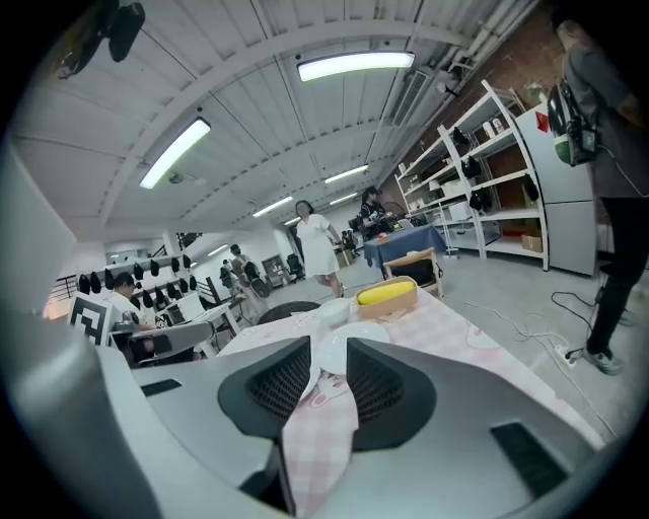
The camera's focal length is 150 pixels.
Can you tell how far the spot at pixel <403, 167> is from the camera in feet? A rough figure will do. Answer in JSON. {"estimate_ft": 10}
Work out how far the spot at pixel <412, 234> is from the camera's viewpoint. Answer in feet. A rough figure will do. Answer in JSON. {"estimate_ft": 4}
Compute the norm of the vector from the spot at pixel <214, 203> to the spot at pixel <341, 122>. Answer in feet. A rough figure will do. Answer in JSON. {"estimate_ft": 10}
